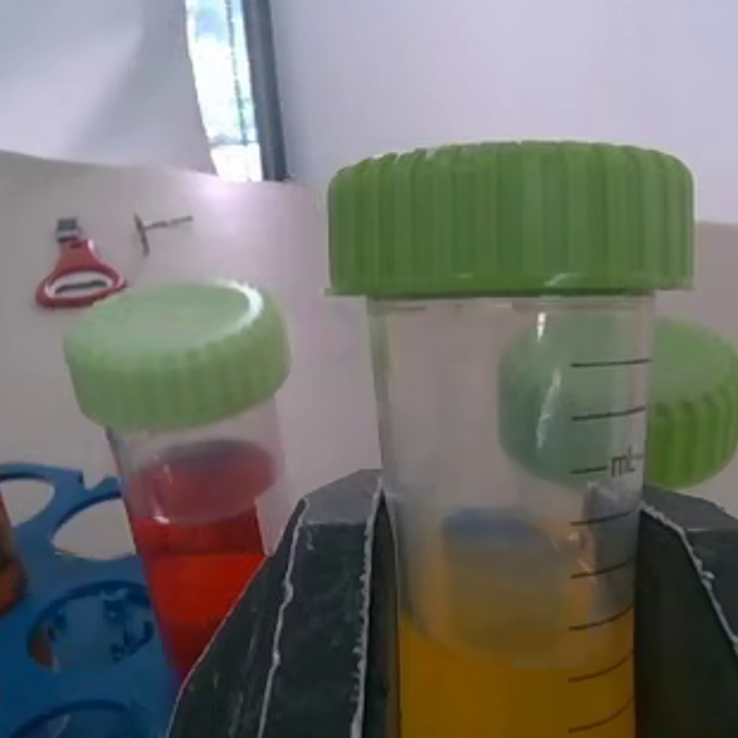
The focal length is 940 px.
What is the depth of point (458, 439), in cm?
8.0
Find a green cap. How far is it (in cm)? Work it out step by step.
Pixel: (179, 355)
Edges: (69, 368), (286, 344)
Size in pixels = sqrt((286 - 69)**2 + (368 - 344)**2) = 218 px
Actual size ~ 3.5 cm
Distance from the camera = focal length * actual size / size in pixels = 940 * 3.5 / 218 = 15.1 cm
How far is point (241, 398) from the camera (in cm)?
14.9
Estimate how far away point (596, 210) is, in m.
0.07
